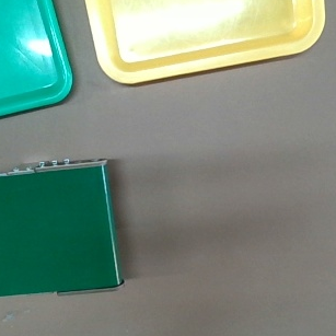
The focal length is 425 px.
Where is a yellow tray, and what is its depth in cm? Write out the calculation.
Location: (196, 0)
Edge pixels: (85, 9), (324, 9)
Apparent size = 324 - 85 = 239 px
True size ≈ 27.3 cm
Distance from the camera = focal length * true size / apparent size = 425 * 27.3 / 239 = 48.5 cm
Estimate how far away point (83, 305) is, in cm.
60.4
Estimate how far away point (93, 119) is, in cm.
53.7
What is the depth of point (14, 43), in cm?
51.3
